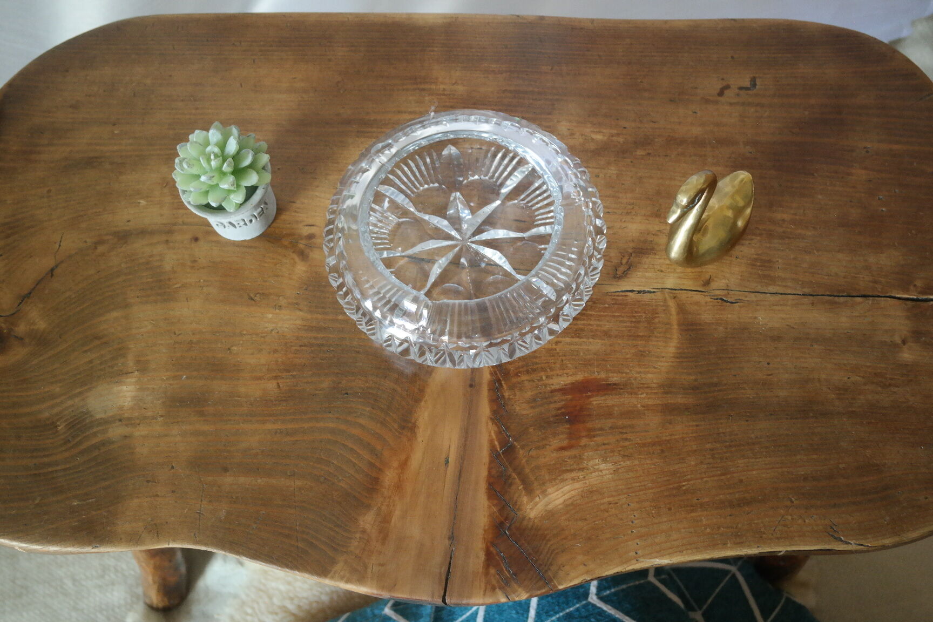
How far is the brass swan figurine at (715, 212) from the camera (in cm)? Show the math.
Edges: (705, 170), (705, 264)
True size ≈ 6.8 cm
Size in the image = 264 − 170 = 94 px
Focal length ≈ 1040 px
Depth = focal length × true size ÷ size in the image = 1040 × 6.8 ÷ 94 = 75.2 cm
